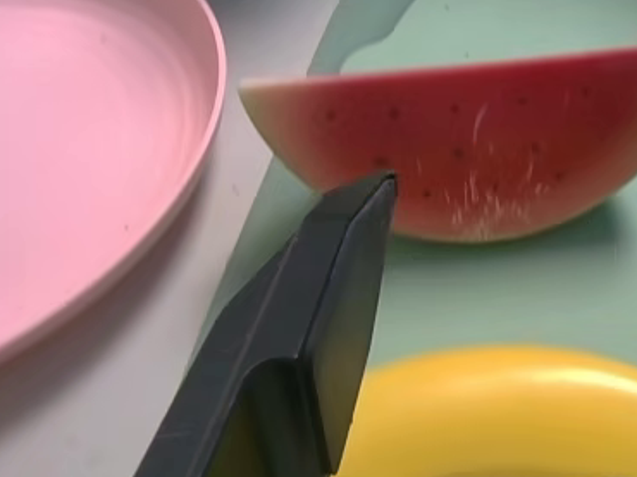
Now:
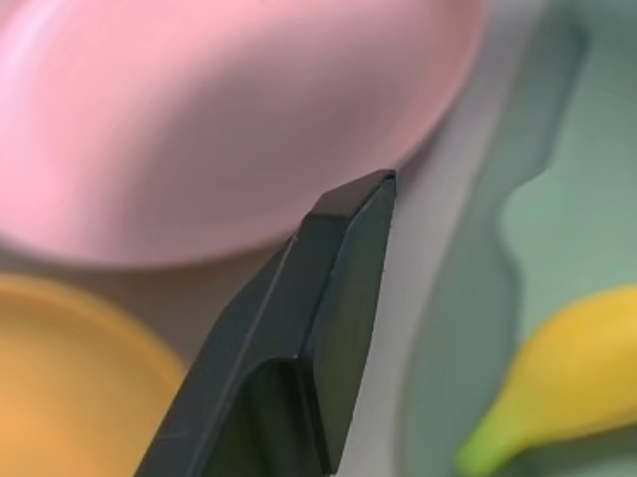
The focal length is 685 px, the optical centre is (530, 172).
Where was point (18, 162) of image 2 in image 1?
out of view
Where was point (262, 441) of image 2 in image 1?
on the gripper
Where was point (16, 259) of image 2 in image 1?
out of view
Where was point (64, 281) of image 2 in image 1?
out of view
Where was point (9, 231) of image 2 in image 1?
out of view
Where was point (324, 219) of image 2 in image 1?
on the gripper
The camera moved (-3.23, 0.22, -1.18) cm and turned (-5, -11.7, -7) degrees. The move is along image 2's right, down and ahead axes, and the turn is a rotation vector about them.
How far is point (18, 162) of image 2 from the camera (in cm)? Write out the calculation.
Same point in image 1: out of view, so can't triangulate
Depth ≈ 24.0 cm
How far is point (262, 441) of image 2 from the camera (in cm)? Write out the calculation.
Same point in image 1: it moves with the camera, so can't triangulate
Depth ≈ 8.1 cm
